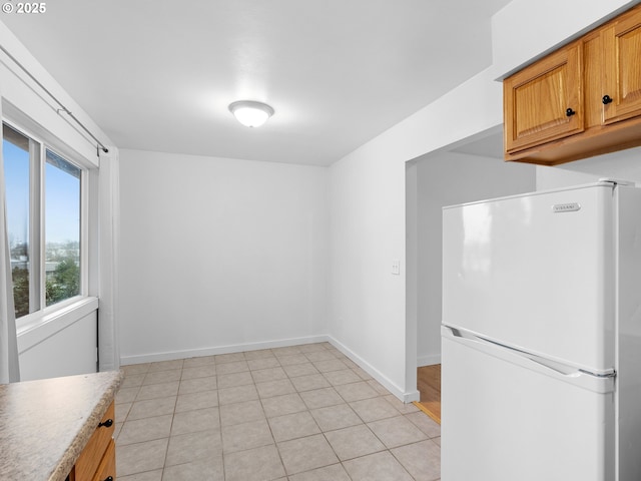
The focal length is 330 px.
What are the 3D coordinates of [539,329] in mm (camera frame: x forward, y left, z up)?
(1171, -777, -315)

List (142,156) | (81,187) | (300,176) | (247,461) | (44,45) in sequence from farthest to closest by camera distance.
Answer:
(300,176) → (142,156) → (81,187) → (247,461) → (44,45)

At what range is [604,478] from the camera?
0.99 meters

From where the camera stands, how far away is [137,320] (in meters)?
3.89

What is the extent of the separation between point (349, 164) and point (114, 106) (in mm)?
2464

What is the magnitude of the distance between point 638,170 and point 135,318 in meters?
4.46

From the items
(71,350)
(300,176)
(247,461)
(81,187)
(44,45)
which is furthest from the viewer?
(300,176)

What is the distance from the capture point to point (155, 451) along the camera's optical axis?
2266mm

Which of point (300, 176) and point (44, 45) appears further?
point (300, 176)

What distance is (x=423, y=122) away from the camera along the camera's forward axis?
105 inches

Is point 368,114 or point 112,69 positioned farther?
point 368,114

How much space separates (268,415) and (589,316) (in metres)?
2.45

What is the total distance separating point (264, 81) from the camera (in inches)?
89.0

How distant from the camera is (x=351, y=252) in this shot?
4016 millimetres

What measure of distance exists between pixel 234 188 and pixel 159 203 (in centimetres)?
91

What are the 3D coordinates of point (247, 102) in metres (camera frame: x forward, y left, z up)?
(2.59, 0.57, 1.08)

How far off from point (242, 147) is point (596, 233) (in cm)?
347

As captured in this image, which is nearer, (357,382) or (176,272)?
(357,382)

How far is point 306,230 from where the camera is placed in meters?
4.61

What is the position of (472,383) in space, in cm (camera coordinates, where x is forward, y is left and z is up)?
(145, -67, -63)

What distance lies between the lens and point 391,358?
319 centimetres

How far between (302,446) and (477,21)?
278cm

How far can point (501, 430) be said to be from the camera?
130 centimetres
